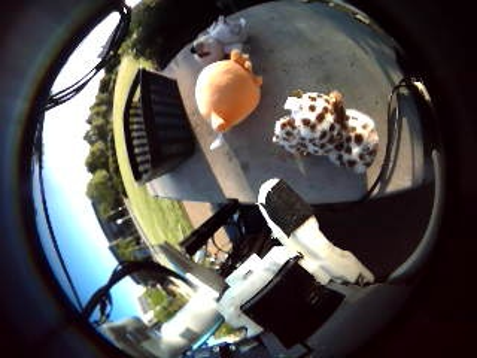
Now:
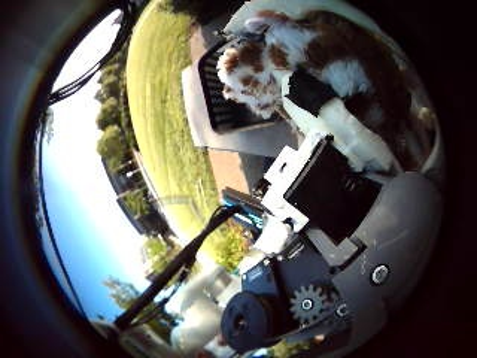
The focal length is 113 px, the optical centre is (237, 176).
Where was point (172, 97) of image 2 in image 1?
hidden
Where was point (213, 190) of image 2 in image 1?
hidden
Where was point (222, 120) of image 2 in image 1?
[148, 169]
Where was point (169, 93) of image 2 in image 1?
hidden
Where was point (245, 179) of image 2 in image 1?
hidden
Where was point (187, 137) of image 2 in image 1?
hidden
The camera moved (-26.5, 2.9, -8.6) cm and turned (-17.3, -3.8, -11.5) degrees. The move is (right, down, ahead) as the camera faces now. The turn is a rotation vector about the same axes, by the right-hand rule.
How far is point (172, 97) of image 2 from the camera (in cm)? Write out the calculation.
In image 1: hidden, so can't triangulate
Depth by eye ≈ 169.5 cm
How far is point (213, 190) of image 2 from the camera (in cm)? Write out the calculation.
In image 1: hidden, so can't triangulate
Depth by eye ≈ 210.6 cm
